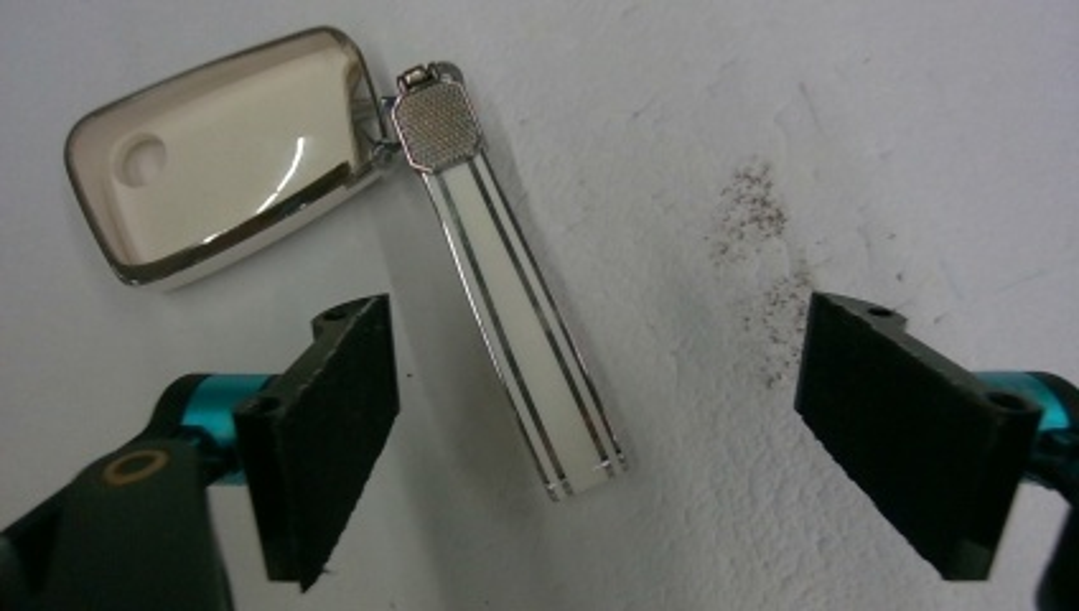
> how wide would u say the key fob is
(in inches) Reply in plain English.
roughly 1.8 inches
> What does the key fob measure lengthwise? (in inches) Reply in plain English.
It comes to about 2.8 inches.
